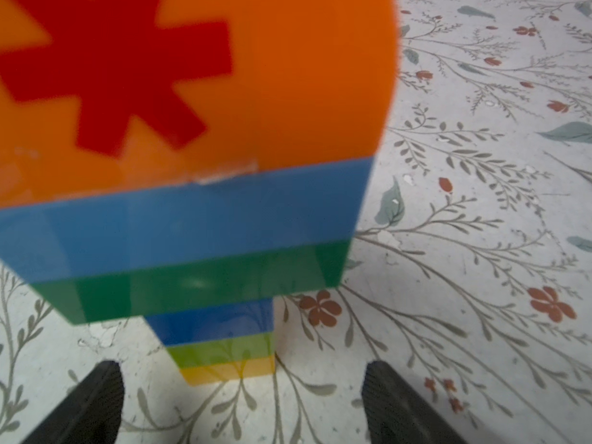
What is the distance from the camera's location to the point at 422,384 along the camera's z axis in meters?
0.13

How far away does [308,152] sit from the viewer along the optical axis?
46mm

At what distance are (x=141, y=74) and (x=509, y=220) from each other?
18.1cm

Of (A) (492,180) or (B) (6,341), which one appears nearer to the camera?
(B) (6,341)

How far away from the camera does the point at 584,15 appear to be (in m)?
0.30

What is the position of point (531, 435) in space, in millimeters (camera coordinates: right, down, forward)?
(72, 62, 121)

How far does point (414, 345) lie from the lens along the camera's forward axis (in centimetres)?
13.4

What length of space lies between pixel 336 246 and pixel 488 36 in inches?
11.72

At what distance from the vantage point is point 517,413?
12.4cm

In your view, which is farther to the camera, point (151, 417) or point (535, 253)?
point (535, 253)

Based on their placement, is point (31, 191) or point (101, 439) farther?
point (101, 439)

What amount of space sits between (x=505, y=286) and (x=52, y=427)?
0.16m

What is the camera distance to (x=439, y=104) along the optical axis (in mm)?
225

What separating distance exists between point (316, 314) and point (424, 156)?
0.362 feet

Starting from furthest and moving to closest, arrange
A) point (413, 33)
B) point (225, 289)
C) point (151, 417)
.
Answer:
point (413, 33) → point (151, 417) → point (225, 289)

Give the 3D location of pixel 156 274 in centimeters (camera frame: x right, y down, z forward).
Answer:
(-2.7, 0.9, 5.9)

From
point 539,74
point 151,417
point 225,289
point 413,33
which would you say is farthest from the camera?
point 413,33

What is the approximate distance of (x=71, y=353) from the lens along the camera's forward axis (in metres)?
0.12

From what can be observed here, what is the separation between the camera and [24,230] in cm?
4.3

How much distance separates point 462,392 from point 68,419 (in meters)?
0.12

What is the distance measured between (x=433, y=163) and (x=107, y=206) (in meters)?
0.18

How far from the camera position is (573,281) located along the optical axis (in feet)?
0.51

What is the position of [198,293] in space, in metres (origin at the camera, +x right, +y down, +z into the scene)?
(-0.021, 0.014, 0.068)
